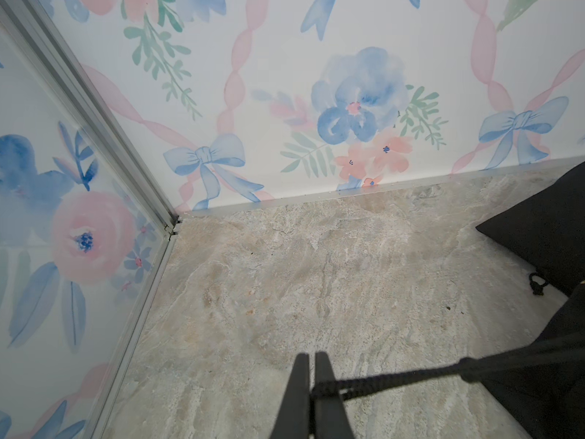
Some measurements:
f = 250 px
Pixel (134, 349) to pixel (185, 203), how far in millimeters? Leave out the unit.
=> 272
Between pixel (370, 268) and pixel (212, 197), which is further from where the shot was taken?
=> pixel (212, 197)
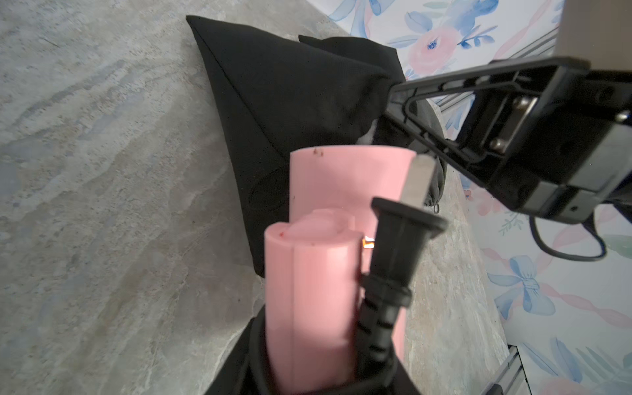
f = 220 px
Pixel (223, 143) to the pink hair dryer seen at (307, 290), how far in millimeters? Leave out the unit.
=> 214
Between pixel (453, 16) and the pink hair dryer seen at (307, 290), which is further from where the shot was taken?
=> pixel (453, 16)
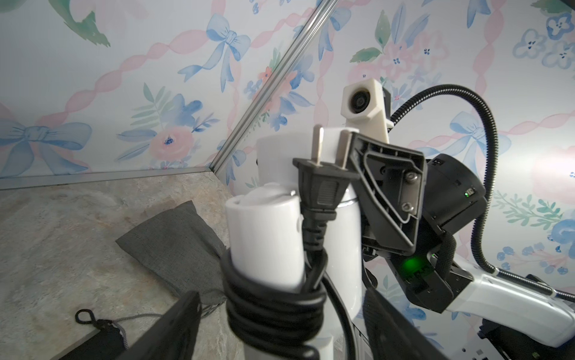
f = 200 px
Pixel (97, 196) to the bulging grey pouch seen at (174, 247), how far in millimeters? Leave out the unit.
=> 195
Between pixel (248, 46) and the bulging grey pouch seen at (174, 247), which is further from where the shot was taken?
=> pixel (248, 46)
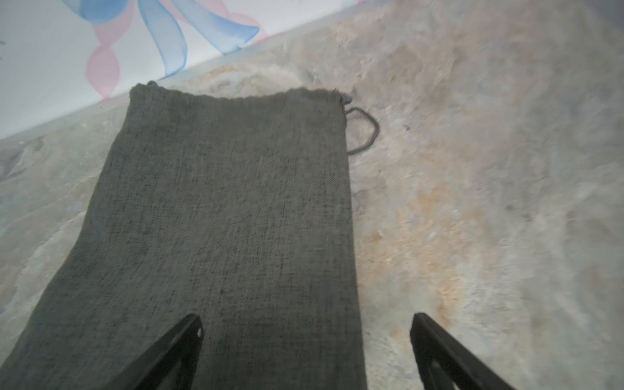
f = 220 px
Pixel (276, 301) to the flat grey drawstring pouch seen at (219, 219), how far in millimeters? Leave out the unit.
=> 69
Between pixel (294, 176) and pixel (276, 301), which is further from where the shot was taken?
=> pixel (294, 176)
